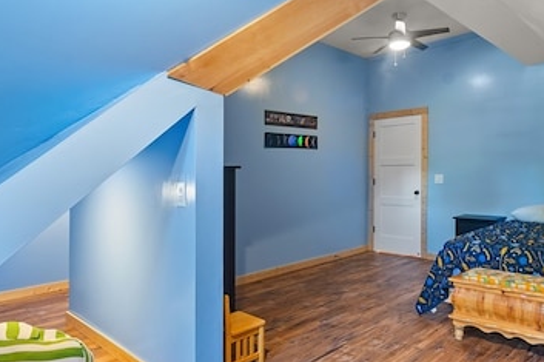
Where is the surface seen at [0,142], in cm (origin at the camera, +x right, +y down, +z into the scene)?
(-113, -17, 187)

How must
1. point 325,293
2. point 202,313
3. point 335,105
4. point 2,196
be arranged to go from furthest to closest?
point 335,105 → point 325,293 → point 202,313 → point 2,196

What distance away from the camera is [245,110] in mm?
4593

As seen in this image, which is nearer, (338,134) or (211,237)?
(211,237)

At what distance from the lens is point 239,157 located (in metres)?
4.59

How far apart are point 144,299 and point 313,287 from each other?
213 cm

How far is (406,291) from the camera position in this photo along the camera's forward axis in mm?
3914

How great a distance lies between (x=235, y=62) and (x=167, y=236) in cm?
106

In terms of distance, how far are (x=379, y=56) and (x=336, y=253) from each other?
3.08 meters

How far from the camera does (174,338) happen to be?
2.31m

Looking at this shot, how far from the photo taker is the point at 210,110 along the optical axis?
2168mm

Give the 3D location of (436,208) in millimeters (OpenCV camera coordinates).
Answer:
(2375, 395, 5174)

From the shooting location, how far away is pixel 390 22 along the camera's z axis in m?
4.42

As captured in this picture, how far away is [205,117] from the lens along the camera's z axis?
2154 mm

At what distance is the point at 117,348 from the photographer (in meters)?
2.88

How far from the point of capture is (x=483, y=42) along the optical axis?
468 cm

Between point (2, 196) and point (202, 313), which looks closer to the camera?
point (2, 196)

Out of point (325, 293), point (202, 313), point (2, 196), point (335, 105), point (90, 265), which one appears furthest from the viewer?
point (335, 105)

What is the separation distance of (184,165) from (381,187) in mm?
4278

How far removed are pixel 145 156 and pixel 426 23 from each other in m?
3.72

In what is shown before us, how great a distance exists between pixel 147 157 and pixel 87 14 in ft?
3.87

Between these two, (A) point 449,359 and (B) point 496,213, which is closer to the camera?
(A) point 449,359

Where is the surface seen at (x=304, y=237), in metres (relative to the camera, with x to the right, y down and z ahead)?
(0.48, 0.76, 5.17)
